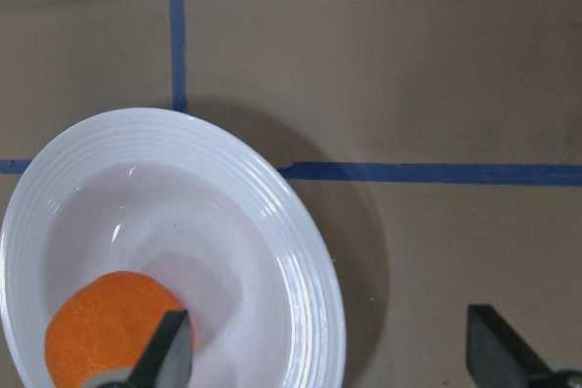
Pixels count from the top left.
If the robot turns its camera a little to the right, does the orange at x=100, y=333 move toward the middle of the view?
No
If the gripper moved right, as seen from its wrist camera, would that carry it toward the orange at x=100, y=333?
No
